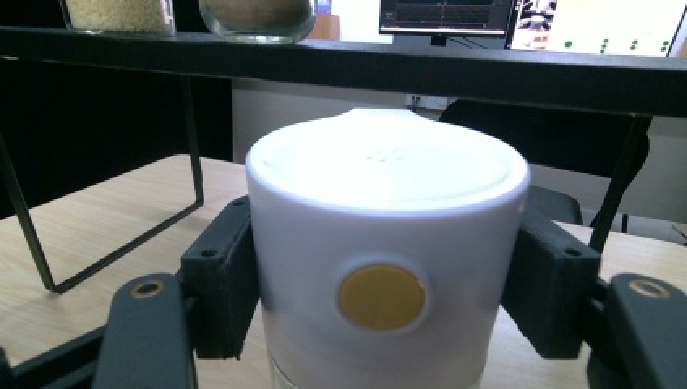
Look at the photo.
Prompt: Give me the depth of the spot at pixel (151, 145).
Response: approximately 60.2 inches

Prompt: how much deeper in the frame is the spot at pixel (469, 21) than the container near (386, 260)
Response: approximately 61.3 inches

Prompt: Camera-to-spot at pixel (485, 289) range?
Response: approximately 2.7 inches

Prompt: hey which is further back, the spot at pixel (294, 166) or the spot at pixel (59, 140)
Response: the spot at pixel (59, 140)

